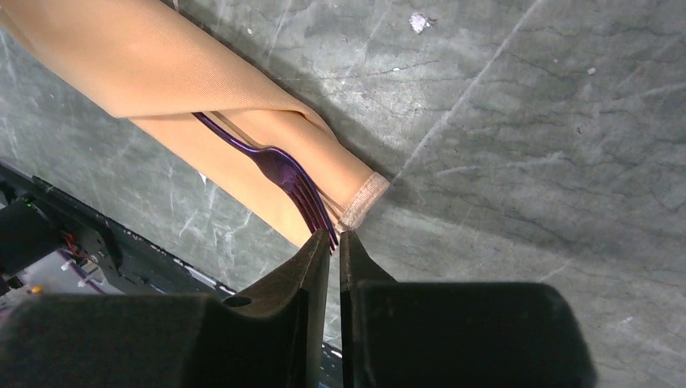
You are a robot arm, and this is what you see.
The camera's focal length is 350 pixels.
Prompt: Estimate, in the real 3D scene, the distance from pixel column 484, row 99 to pixel column 46, row 24. Round it. Don't use digits.
Response: Twenty-two centimetres.

Prompt: Is pixel column 587, row 125 nearer to the point the photo was taken from than pixel column 46, row 24? Answer yes or no.
Response: Yes.

Prompt: What's the z-distance of pixel column 508, row 90 from the camera? Round it. Don't use digits.
Response: Twelve centimetres.

Prompt: Estimate depth: pixel column 484, row 99. Round it. Don't use digits.
Response: Twelve centimetres.

Prompt: Now find how far pixel column 287, row 115 is from pixel column 650, row 133. Round it. Don't use digits.
Response: Thirteen centimetres.

Prompt: I'm trying to figure out if pixel column 650, row 133 or pixel column 425, row 135 is closer to the camera. Which?
Response: Pixel column 650, row 133.

Prompt: please estimate depth for pixel column 287, row 115
Round it. Don't use digits.
Response: Fifteen centimetres.

Prompt: I need the actual distance from pixel column 508, row 90 to pixel column 587, row 125, not the on-screen one. Round it. Don't use digits.
Response: Three centimetres.

